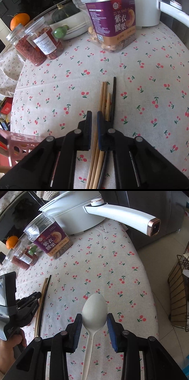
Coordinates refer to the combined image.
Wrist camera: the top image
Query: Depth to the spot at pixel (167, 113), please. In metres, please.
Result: 0.103 m
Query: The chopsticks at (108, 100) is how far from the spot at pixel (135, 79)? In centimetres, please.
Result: 6.0 cm
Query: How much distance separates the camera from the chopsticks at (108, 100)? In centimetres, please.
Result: 13.4 cm
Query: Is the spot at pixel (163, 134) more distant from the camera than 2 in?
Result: yes
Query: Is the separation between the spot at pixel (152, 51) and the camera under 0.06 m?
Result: no
